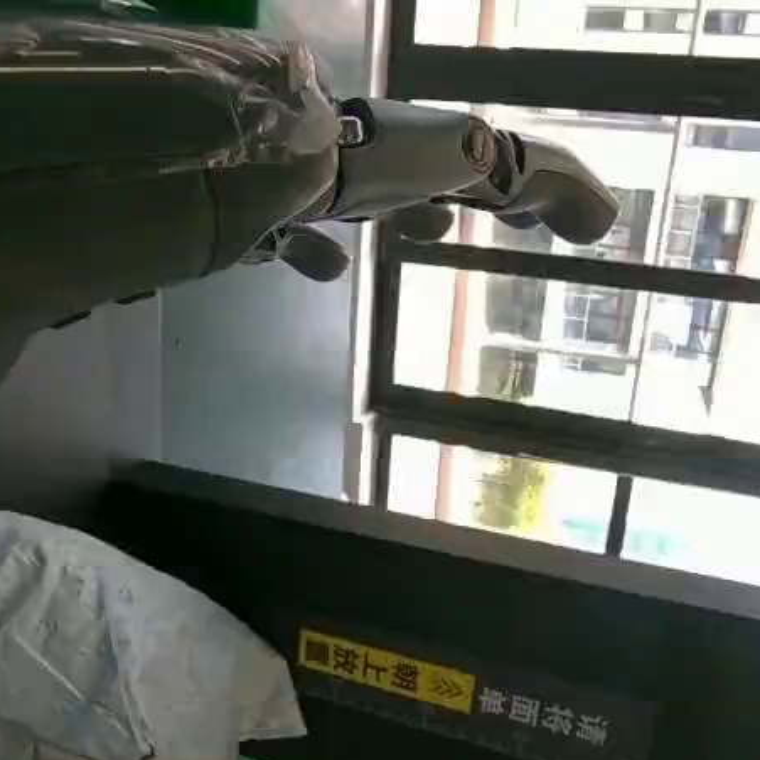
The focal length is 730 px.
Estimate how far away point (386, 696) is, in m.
0.344
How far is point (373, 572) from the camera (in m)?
0.338
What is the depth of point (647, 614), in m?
0.299
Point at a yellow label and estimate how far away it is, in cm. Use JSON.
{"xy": [341, 658], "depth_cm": 35.0}
